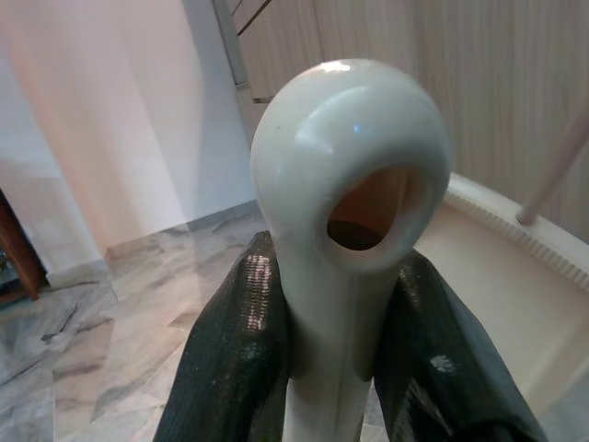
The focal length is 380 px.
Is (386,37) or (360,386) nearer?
(360,386)

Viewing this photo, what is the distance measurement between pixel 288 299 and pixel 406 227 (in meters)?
0.024

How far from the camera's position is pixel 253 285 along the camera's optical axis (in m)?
0.066

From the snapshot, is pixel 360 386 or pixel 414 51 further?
pixel 414 51

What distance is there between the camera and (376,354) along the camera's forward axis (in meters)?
0.077

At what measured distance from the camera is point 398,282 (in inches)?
2.80

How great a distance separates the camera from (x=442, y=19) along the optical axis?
0.614 metres

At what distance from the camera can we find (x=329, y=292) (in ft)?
0.199

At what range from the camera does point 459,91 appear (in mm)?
667

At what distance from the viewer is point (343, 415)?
0.288 feet

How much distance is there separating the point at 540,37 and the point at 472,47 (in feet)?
0.472

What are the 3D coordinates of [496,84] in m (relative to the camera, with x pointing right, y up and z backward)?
(0.361, 0.245, -0.683)

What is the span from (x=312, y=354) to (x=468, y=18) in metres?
0.719

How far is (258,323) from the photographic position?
62 millimetres

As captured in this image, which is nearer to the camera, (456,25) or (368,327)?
(368,327)

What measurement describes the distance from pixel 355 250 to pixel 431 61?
668 mm

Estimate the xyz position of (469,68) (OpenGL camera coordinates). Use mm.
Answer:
(301, 264, -658)
